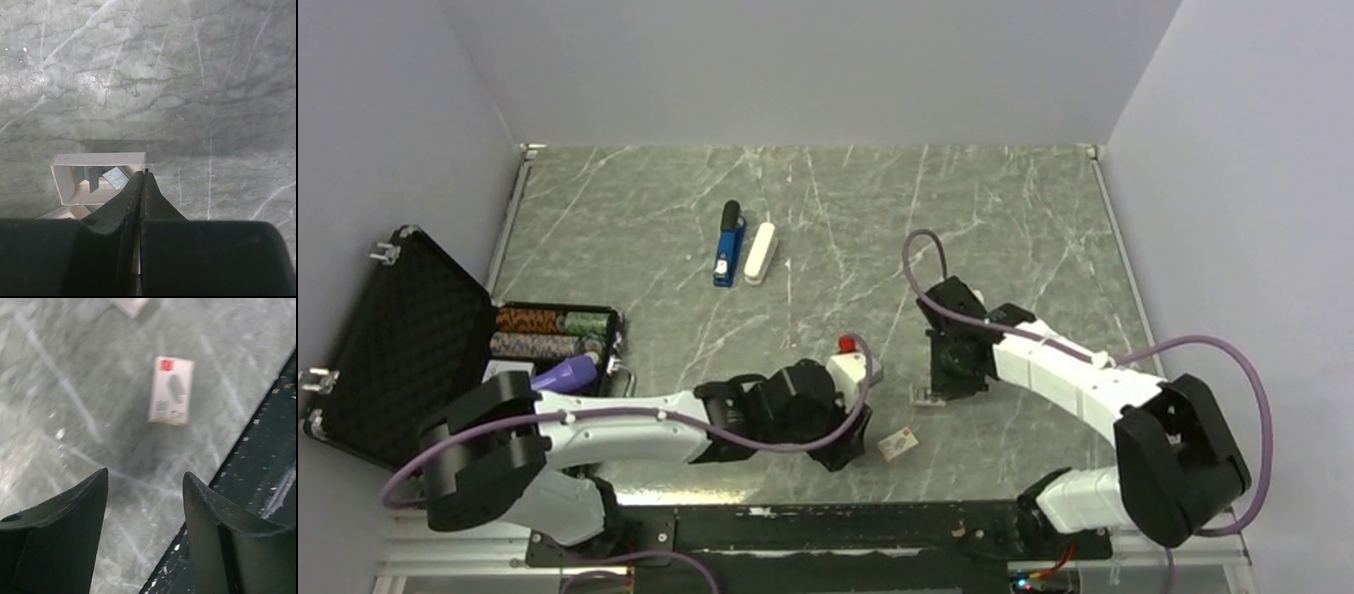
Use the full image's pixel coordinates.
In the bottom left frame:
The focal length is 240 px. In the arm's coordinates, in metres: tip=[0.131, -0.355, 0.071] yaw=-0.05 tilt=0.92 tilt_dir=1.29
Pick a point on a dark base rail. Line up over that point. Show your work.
Dark base rail: pixel (291, 457)
Spot straight below the gripper: (128, 468)
Gap right in the picture ≈ 0.168 m
Gap up in the picture ≈ 0.009 m
Picture right, in the arm's axes = (cos(yaw), sin(yaw)) = (cos(-0.05), sin(-0.05)) = (0.999, -0.050)
Picture up, in the arm's axes = (-sin(yaw), cos(yaw)) = (0.050, 0.999)
Move = gap right × picture right + gap up × picture up = 0.168 × (0.999, -0.050) + 0.009 × (0.050, 0.999) = (0.168, 0.001) m
Target = tip + move = (0.131, -0.355) + (0.168, 0.001) = (0.299, -0.354) m
Distance to move = √(0.168² + 0.001²) = 0.168 m
Lined up before moving (within 0.02 m)? 0.168 ≥ 0.02, so no
